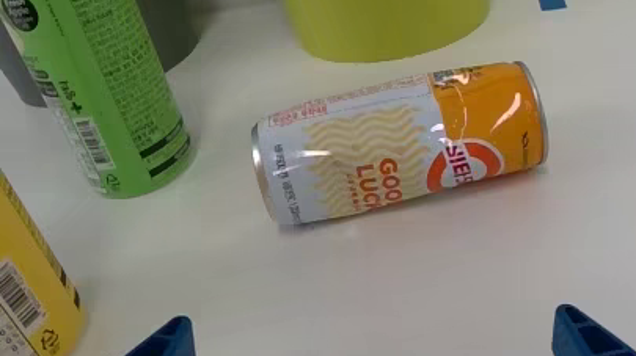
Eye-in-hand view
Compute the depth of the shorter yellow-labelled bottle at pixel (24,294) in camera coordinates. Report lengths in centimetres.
23.1
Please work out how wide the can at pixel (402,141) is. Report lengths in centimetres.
5.6
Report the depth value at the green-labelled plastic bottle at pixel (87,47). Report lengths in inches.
11.9
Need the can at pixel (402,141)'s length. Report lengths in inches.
5.1
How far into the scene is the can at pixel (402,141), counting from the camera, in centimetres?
27.5
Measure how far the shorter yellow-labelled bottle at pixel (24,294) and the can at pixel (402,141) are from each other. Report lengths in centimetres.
16.2
